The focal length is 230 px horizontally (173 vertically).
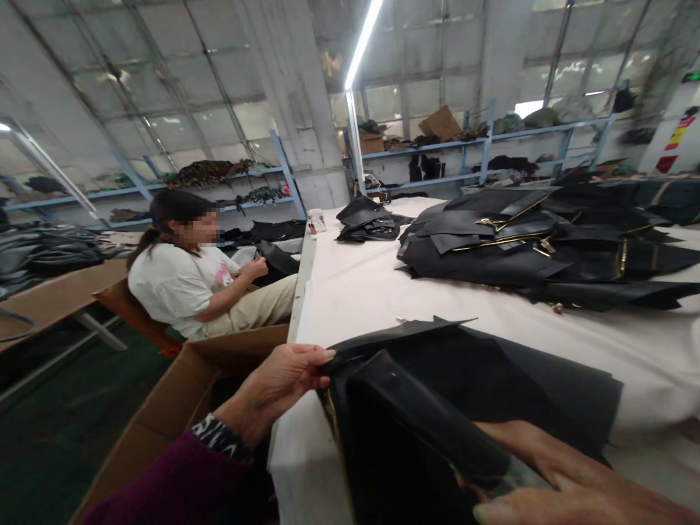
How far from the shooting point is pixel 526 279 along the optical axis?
1.593 feet

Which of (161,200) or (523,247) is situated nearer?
(523,247)

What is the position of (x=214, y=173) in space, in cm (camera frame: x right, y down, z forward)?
(-196.0, -170.7, 332.1)

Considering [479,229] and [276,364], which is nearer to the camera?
[276,364]

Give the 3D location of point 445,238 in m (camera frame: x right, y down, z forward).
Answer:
(0.274, -0.092, 0.652)

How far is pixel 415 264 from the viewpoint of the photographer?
65.4cm

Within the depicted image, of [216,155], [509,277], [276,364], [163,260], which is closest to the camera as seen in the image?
[276,364]

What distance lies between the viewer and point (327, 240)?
1.190 m

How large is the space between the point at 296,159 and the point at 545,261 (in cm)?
369.6

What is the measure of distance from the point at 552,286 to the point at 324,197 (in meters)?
3.549

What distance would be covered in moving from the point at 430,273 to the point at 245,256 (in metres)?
1.699

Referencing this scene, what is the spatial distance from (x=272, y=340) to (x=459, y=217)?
0.844m

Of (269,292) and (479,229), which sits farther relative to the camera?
(269,292)

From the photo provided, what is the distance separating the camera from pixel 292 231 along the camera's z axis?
7.021 feet

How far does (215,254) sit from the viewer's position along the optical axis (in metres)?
1.049

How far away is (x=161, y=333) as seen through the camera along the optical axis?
0.987 m

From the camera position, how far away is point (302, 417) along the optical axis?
0.996 feet

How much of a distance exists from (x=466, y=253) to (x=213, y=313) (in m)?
0.882

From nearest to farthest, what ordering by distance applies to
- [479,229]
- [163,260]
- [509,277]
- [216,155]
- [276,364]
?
[276,364] < [509,277] < [479,229] < [163,260] < [216,155]

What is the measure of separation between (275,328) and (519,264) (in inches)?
30.81

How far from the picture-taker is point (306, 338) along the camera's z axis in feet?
1.504

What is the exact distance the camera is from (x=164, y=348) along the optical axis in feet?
3.237

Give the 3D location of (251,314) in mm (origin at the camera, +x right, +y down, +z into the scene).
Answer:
(-380, 267, 868)
